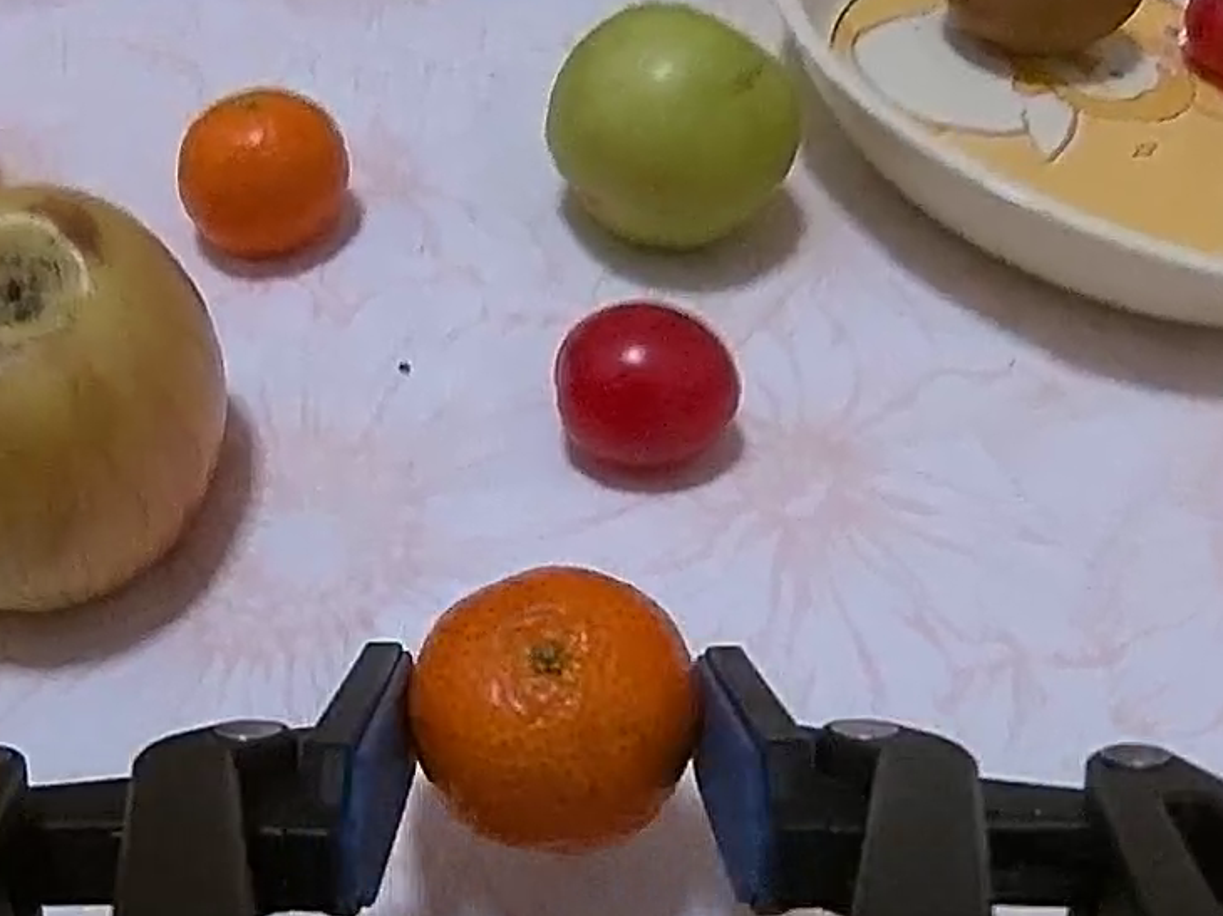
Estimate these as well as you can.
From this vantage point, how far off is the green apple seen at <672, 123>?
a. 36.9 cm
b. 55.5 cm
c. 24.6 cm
c

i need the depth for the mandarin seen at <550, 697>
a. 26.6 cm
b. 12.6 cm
b

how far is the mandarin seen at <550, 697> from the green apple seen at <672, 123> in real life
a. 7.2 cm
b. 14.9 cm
b

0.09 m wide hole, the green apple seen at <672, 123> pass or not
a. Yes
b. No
a

